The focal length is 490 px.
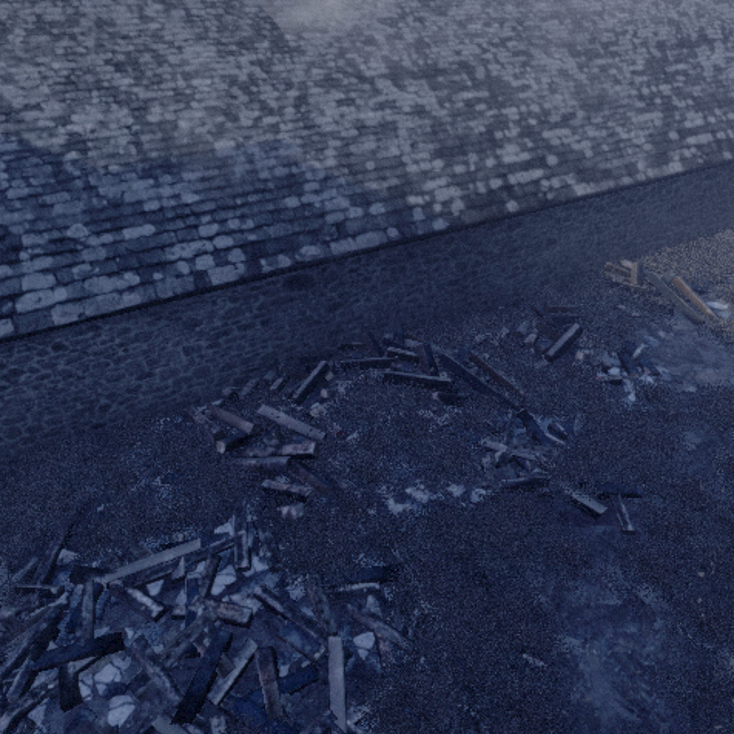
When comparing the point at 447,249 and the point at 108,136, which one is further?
the point at 447,249

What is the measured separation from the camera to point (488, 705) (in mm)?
5789

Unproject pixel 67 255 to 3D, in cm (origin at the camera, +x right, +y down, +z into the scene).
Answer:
(-520, -193, 875)

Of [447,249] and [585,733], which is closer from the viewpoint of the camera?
[585,733]

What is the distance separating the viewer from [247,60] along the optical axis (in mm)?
10632

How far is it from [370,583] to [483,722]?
2.26 meters

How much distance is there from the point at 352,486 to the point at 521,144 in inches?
367

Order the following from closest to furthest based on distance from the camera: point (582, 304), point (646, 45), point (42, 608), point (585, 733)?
1. point (585, 733)
2. point (42, 608)
3. point (582, 304)
4. point (646, 45)

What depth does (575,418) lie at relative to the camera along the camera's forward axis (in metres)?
9.77

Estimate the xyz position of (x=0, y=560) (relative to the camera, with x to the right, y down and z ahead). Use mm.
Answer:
(-5730, 3044, 7803)

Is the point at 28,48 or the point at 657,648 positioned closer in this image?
the point at 657,648

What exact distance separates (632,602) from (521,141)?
10.4 meters

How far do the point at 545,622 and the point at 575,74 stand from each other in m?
13.7

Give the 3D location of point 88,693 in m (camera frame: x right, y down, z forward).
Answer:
(-3.60, 4.23, 6.38)

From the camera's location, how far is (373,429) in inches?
378

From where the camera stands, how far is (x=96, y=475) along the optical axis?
29.6ft

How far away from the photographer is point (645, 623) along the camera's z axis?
6.65 meters

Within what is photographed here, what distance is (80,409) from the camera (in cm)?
964

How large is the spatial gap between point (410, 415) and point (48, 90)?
354 inches

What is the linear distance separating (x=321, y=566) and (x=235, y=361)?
5047 mm

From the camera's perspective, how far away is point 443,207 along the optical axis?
36.6ft

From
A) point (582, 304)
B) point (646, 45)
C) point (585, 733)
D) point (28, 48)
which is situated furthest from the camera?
point (646, 45)

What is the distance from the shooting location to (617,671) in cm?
624
